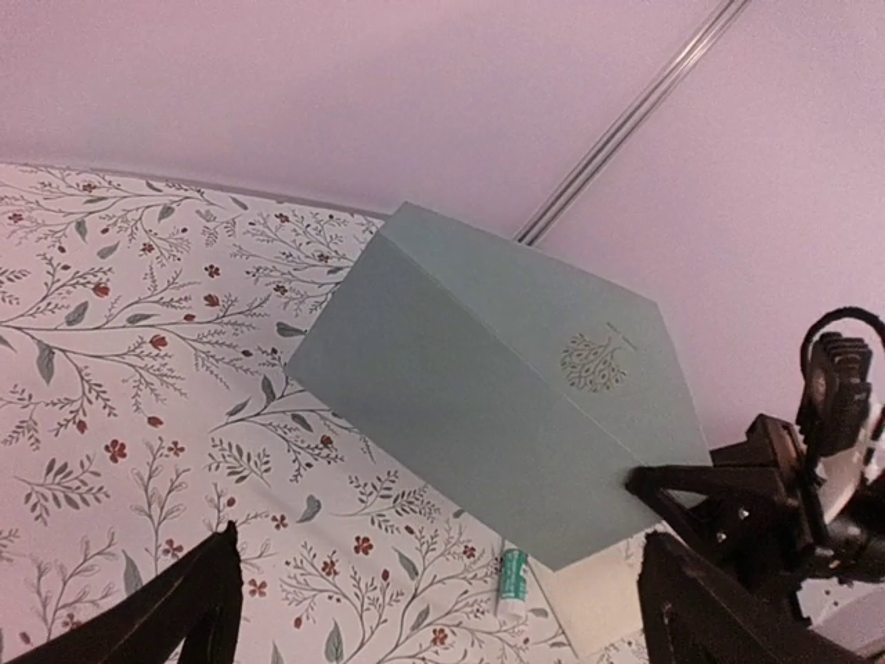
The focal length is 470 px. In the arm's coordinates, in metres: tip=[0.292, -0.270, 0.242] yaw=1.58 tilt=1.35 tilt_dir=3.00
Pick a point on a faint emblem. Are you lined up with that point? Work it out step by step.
Faint emblem: pixel (588, 363)
Where the gripper would land if lowered vertically: (223, 652)
Gap right in the image ~ 0.075 m
Gap up in the image ~ 0.101 m
Image right, in the arm's axes = (cos(yaw), sin(yaw)) = (cos(1.58), sin(1.58)) = (-0.009, 1.000)
Image up, in the arm's axes = (-sin(yaw), cos(yaw)) = (-1.000, -0.009)
Move = gap right * image right + gap up * image up = 0.075 * (-0.009, 1.000) + 0.101 * (-1.000, -0.009) = (-0.102, 0.074) m
New position = tip + move = (0.292, -0.270) + (-0.102, 0.074) = (0.190, -0.196) m
Distance to move = sqrt((-0.102)**2 + 0.074**2) = 0.126 m
Lined up (within 0.02 m)? 0.126 >= 0.02, so no
